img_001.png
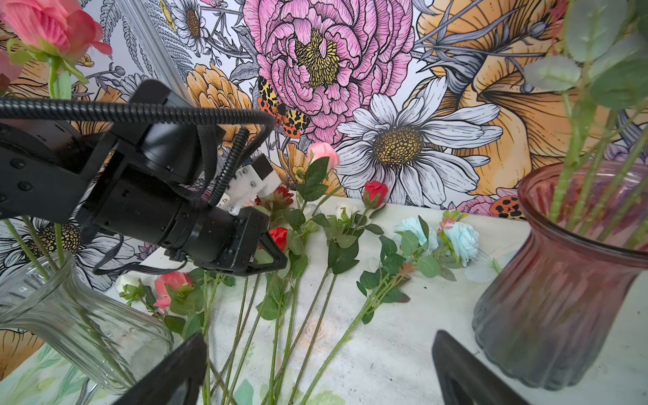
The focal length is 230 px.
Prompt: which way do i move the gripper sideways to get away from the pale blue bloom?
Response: left

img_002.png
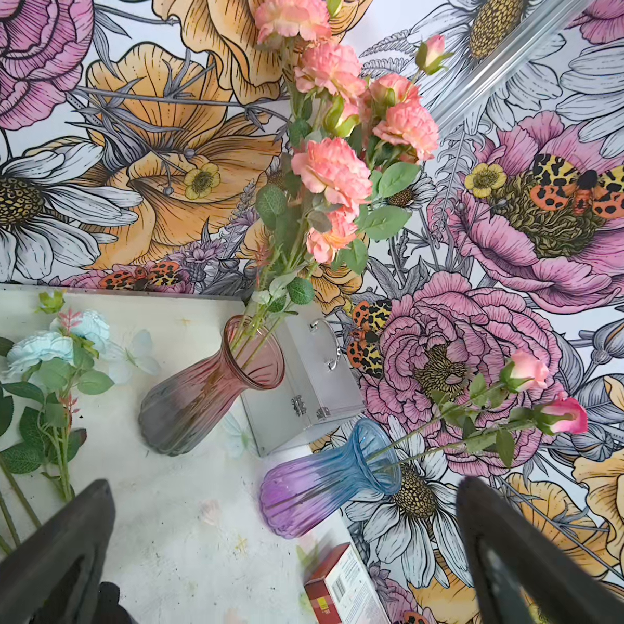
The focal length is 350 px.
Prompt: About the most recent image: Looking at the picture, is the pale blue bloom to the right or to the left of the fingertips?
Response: left

